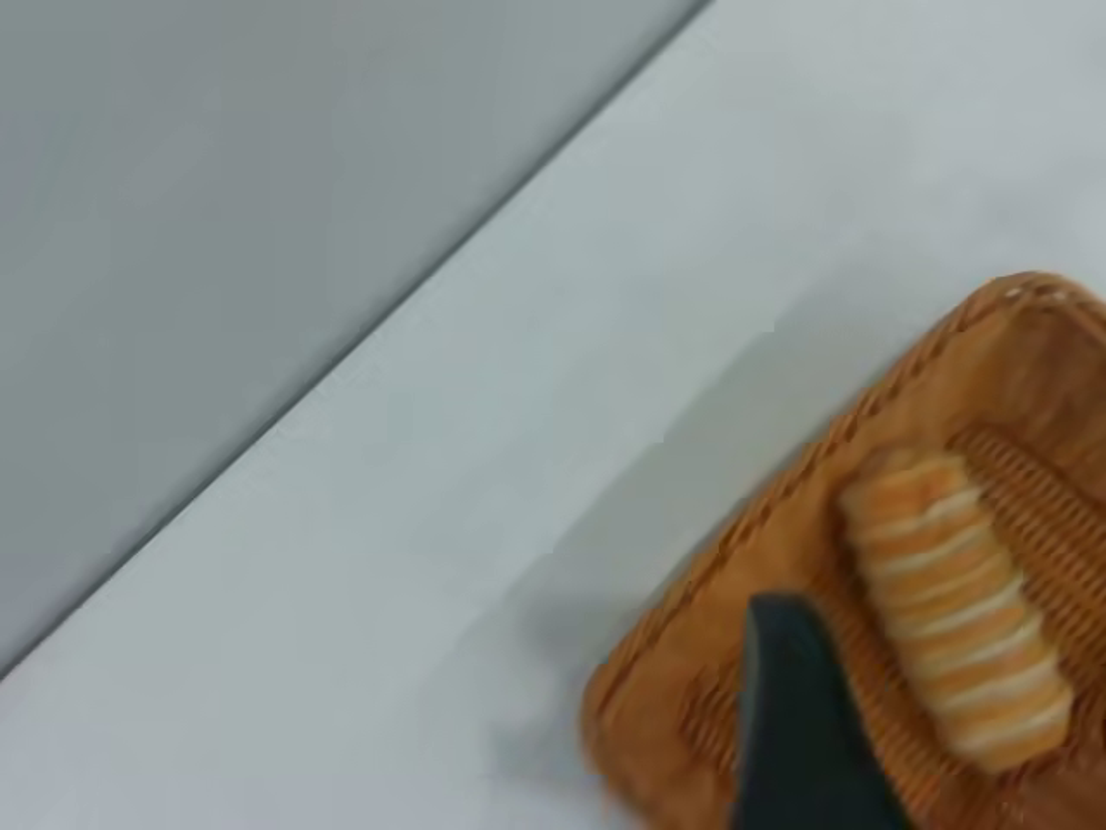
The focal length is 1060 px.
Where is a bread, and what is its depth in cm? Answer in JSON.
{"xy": [977, 657], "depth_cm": 45.5}
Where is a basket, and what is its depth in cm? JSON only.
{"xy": [999, 388], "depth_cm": 50.3}
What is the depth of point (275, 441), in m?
0.571
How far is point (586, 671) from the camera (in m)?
0.526
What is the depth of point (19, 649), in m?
0.572
